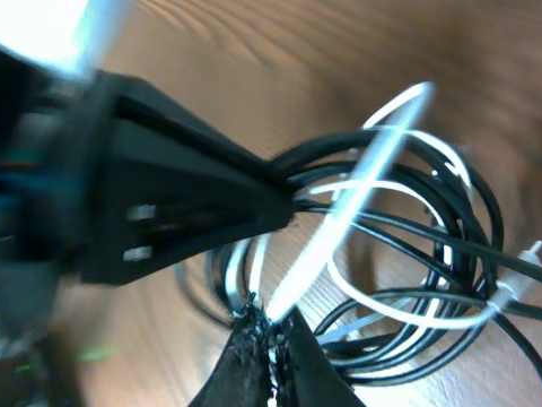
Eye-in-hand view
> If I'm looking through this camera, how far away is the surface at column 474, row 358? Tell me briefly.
7.6 in.
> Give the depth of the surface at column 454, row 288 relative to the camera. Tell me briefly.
That's 5.8 in.
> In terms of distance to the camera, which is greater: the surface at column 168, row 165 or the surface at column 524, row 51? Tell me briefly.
The surface at column 524, row 51 is more distant.
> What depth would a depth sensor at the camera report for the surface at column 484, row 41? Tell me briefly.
Estimated at 8.8 in.
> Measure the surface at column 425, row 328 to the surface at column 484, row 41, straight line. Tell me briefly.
About 7.0 in.
